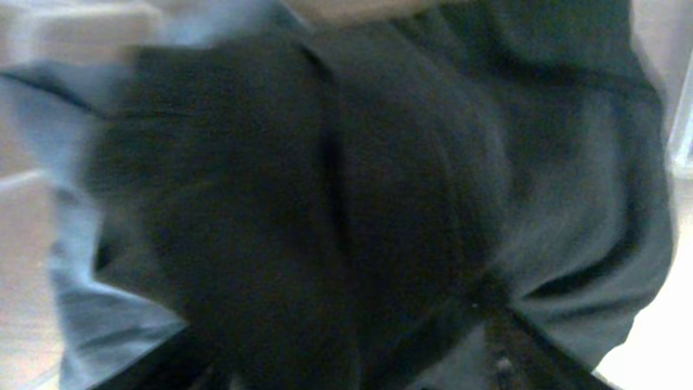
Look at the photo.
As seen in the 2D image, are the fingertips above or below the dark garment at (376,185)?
Below.
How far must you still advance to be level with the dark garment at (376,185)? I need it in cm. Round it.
3 centimeters.
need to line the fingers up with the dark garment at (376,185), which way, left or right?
Right.
